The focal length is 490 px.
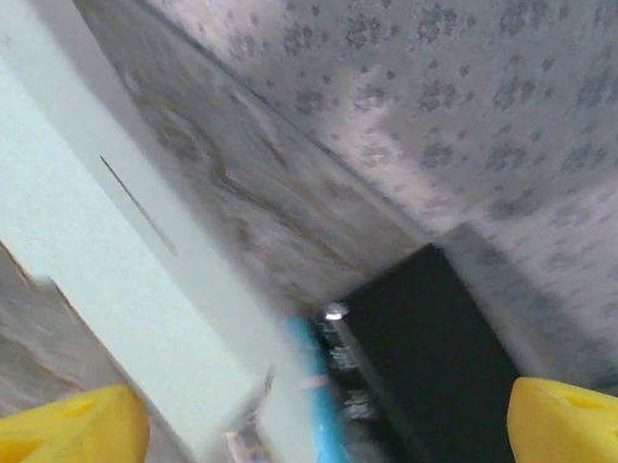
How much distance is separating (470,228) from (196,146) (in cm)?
39.3

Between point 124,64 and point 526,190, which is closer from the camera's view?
point 124,64

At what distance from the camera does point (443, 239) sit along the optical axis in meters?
0.721

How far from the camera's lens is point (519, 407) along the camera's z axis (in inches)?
3.63

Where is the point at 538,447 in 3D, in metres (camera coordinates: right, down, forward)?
(0.040, 0.038, 0.084)

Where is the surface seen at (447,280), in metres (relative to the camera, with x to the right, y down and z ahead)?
(0.169, 0.060, 0.586)

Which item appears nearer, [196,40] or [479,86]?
[479,86]

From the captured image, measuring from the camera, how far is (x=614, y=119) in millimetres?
507

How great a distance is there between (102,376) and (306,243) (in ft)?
0.881

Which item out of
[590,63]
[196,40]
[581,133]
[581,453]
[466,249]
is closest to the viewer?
[581,453]

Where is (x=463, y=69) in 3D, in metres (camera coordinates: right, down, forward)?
(0.176, -0.184, 0.540)

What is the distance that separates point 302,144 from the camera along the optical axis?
0.662 m

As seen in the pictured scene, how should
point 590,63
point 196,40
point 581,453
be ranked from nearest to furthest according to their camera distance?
point 581,453
point 590,63
point 196,40

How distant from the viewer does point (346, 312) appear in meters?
0.490

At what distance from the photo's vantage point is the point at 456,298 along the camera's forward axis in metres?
0.579

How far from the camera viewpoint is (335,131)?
672mm

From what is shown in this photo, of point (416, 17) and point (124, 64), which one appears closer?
point (416, 17)

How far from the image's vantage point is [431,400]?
493mm

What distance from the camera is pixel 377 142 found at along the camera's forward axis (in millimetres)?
654

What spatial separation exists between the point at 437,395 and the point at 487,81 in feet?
1.147

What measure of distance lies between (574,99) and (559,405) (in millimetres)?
528

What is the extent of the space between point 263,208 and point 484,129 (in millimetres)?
285

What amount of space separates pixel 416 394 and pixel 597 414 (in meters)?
0.438
